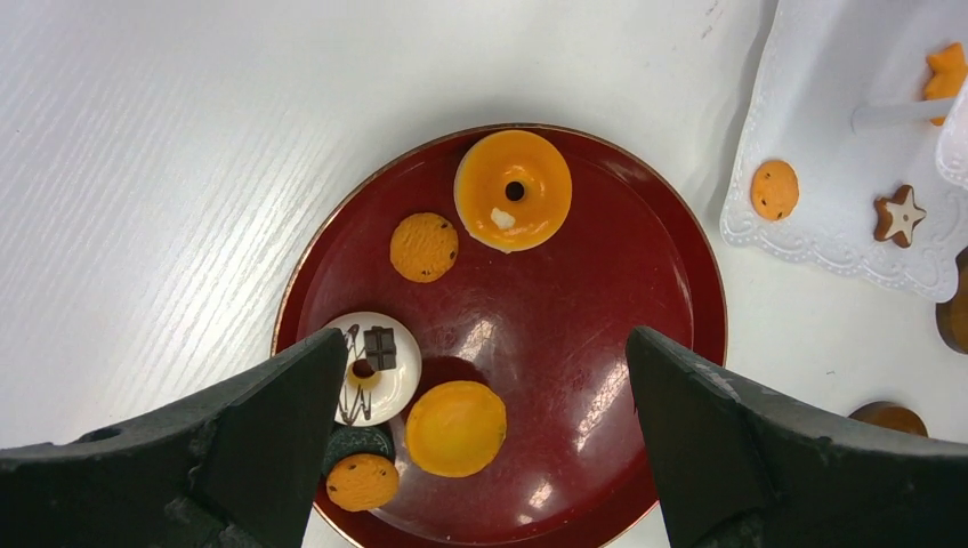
Is the gap between the fingertips and the orange donut near x=513, y=182 smaller than 23 cm?

Yes.

How big is the gap between the gripper tips and the white donut near x=378, y=391? Tell me briefly.

15.5 cm, roughly.

Give me the side offset to the red tray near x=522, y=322, measured from the fingertips. Tell me briefly.

Should be 2.3 cm right.

What's the horizontal offset of the chip cookie near x=364, y=478 from the tool tip in this view? Tell me briefly.

7.6 cm left, approximately.

